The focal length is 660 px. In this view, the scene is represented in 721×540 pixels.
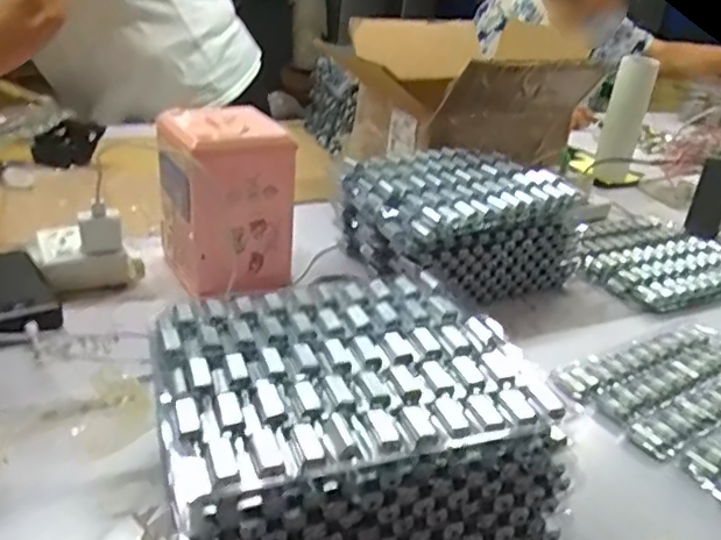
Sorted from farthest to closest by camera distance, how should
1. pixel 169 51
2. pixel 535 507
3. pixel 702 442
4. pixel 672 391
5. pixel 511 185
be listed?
pixel 169 51 → pixel 511 185 → pixel 672 391 → pixel 702 442 → pixel 535 507

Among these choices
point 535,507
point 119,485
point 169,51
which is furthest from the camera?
point 169,51

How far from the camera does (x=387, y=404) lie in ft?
1.386

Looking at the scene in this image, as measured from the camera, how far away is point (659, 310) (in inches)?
30.93

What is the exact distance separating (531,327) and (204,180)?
39.2 cm

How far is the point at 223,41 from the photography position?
4.134 feet

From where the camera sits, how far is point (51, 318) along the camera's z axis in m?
0.637

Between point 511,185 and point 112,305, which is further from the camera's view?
point 511,185

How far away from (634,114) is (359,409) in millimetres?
958

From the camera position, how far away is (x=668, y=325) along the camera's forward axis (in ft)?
2.486

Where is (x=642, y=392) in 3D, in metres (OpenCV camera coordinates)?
(0.269, 0.117, 0.630)

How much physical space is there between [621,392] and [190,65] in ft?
3.338

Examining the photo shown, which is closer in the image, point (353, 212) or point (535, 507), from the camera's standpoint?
point (535, 507)

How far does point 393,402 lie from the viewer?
425mm

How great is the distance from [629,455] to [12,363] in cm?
55.9

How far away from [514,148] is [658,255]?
0.265 m

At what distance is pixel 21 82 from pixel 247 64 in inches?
15.82

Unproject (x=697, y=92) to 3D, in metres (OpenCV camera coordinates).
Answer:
(0.870, -0.459, 1.708)

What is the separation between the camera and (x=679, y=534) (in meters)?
0.499

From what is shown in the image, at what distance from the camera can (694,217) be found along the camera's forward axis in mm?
1026

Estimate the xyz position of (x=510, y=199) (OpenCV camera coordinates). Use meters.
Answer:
(0.173, -0.081, 0.760)

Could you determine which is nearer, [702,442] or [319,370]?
[319,370]

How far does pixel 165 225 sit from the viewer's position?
2.553 ft
